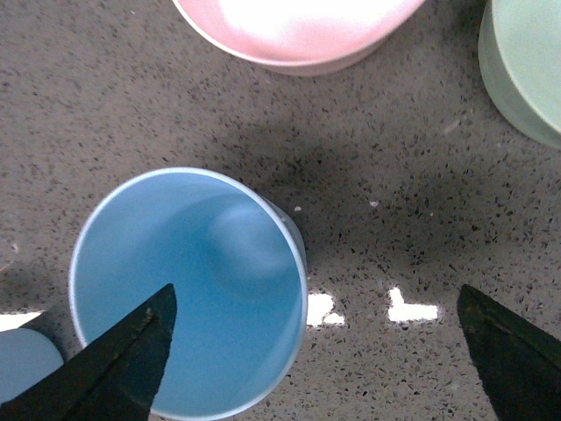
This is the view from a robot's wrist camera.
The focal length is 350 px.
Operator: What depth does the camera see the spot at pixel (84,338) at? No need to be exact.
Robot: 11 cm from the camera.
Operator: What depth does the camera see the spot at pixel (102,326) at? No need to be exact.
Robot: 11 cm from the camera.
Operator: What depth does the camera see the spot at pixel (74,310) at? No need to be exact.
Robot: 11 cm from the camera.
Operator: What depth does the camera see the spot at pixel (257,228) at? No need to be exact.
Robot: 18 cm from the camera.
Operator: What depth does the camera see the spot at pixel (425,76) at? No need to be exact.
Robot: 17 cm from the camera.
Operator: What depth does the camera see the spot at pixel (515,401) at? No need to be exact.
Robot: 8 cm from the camera.
